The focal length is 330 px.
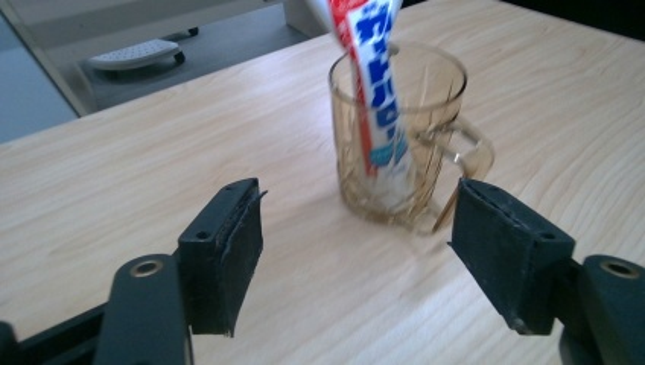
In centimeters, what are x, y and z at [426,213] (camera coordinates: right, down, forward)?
(7.7, 2.3, 24.5)

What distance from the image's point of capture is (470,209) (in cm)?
9.1

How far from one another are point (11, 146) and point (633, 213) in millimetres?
551

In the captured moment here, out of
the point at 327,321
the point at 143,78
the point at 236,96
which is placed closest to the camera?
the point at 327,321

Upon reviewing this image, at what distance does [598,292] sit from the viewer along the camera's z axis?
5.6 cm

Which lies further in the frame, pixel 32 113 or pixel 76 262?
pixel 32 113

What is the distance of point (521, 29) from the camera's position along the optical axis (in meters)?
0.442

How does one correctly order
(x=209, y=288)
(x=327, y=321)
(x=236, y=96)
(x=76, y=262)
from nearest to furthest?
1. (x=209, y=288)
2. (x=327, y=321)
3. (x=76, y=262)
4. (x=236, y=96)

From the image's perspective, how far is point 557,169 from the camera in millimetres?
266

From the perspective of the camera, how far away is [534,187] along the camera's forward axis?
0.255 meters

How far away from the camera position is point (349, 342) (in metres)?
0.187

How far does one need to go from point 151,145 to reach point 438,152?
10.54 inches

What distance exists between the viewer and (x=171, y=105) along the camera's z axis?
36.5 centimetres

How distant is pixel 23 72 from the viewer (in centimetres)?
103.5

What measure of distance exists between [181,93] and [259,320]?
290 mm

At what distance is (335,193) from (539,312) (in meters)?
0.197

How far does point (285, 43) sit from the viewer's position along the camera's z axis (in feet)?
5.934

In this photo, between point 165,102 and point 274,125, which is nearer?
point 274,125

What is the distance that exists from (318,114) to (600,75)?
309 millimetres

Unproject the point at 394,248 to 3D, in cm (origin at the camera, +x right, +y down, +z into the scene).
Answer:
(4.9, 4.5, 22.7)

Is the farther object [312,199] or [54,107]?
[54,107]

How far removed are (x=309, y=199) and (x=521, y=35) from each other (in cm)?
38.1

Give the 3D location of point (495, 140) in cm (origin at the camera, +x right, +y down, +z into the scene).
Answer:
(15.4, -3.8, 29.4)
